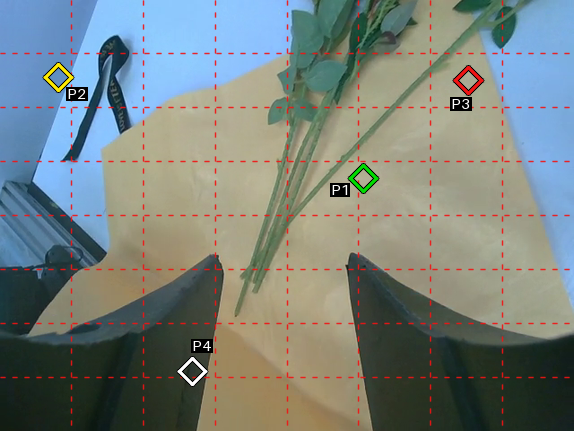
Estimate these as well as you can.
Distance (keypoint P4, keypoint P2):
73.8 centimeters.
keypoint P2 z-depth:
64.3 centimeters.
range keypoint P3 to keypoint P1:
12.8 centimeters.
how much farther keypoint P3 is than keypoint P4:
21.3 centimeters.
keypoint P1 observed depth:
35.5 centimeters.
